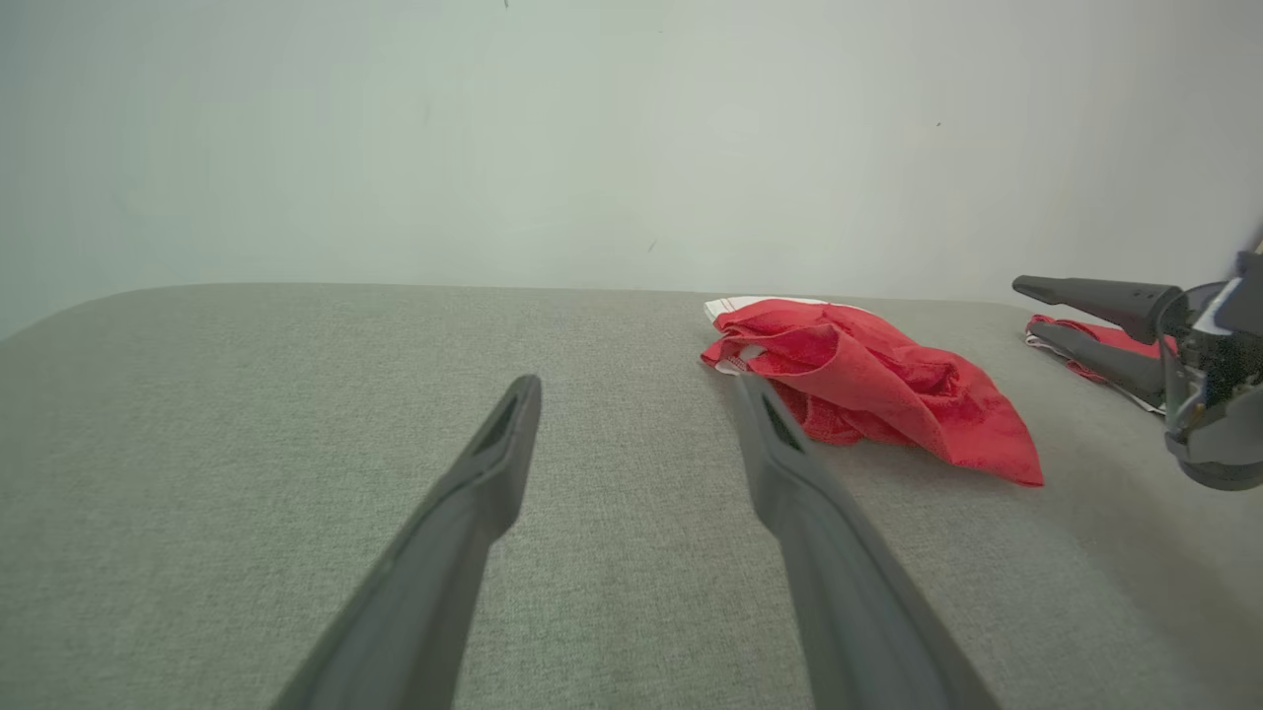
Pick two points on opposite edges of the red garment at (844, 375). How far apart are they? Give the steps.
Real size ≈ 17.0 cm
Endpoints: (709, 347), (1015, 412)
Size in pixels = √((1015 - 709)² + (412 - 347)²) = 313 px
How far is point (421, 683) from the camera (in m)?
0.057
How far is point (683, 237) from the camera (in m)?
0.603
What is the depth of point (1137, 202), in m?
0.694
